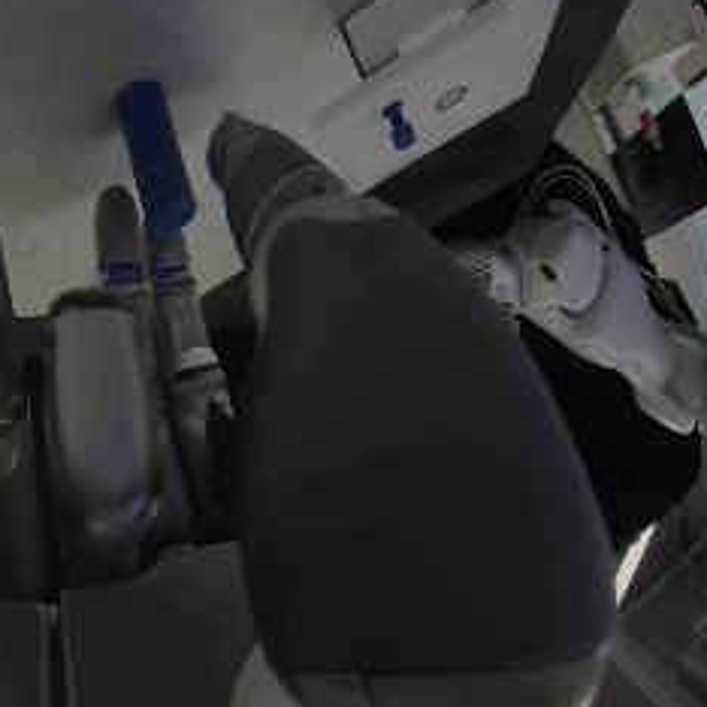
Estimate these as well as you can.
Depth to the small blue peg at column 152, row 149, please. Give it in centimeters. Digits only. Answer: 10.0
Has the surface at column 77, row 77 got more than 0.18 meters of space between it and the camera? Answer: No.
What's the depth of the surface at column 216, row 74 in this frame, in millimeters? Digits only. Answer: 116
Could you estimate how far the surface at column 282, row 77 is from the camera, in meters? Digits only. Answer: 0.154
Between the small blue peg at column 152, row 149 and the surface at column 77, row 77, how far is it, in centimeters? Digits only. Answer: 2.9
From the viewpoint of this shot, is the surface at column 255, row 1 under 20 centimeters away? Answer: Yes.
